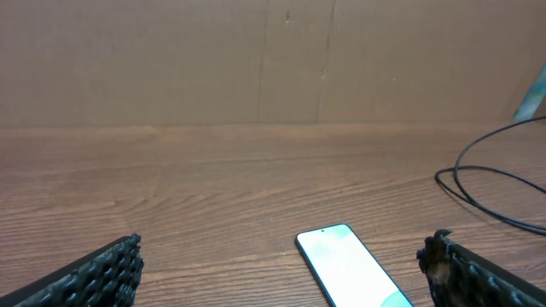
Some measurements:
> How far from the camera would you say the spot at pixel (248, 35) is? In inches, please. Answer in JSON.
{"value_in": 21.7}
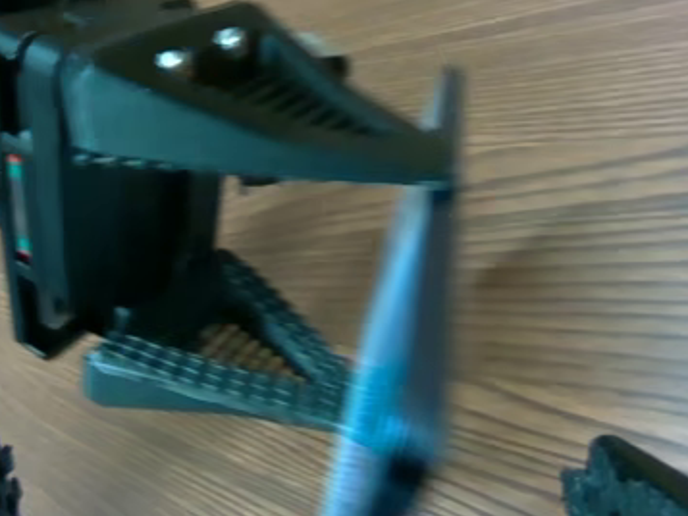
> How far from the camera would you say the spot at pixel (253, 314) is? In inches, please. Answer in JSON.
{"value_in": 8.1}
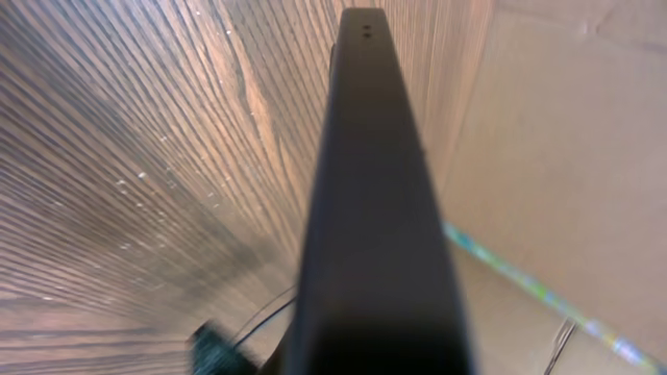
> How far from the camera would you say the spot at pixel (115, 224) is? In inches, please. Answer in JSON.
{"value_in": 7.3}
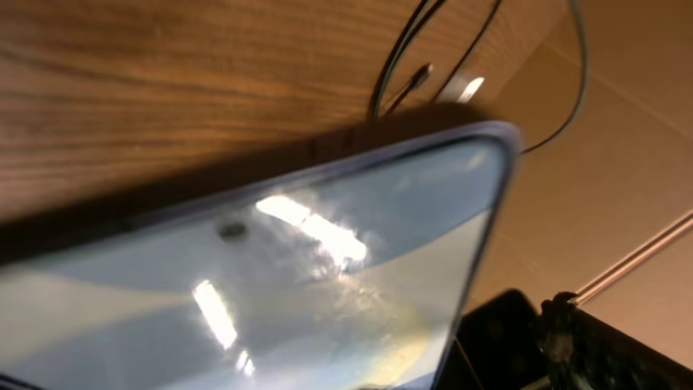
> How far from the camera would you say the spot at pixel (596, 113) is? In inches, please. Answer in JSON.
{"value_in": 28.2}
